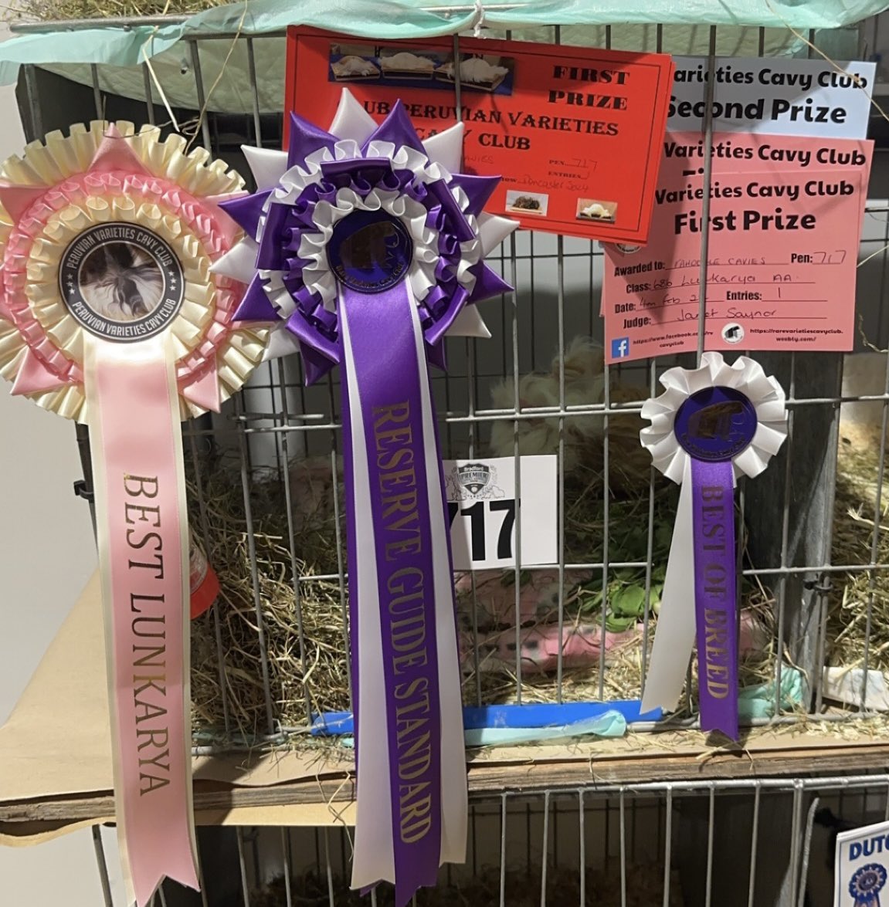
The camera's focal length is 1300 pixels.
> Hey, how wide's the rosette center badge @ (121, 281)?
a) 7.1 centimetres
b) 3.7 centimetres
a) 7.1 centimetres
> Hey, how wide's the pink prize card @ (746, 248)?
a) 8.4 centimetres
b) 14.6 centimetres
b) 14.6 centimetres
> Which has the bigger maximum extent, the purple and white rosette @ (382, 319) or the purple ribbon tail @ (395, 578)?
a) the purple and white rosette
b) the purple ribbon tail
a) the purple and white rosette
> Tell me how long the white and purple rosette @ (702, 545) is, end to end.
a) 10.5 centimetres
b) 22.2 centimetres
b) 22.2 centimetres
